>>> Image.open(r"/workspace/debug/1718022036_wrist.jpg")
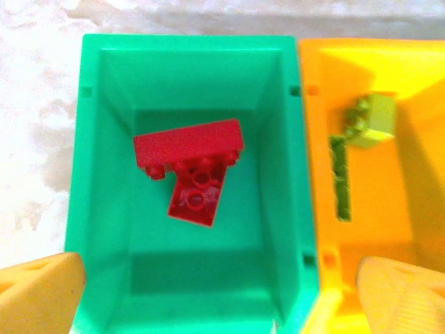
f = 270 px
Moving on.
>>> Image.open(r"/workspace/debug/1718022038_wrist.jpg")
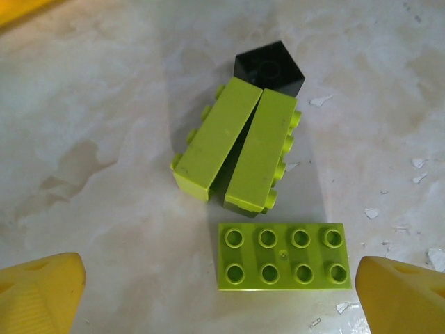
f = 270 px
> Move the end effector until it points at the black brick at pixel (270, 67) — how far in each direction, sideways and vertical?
30 mm to the right, then 55 mm up.
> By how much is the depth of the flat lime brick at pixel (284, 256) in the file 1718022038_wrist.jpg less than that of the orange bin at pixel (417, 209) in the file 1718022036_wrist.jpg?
79 mm.
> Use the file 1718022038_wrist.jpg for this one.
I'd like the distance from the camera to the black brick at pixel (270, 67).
163 mm.
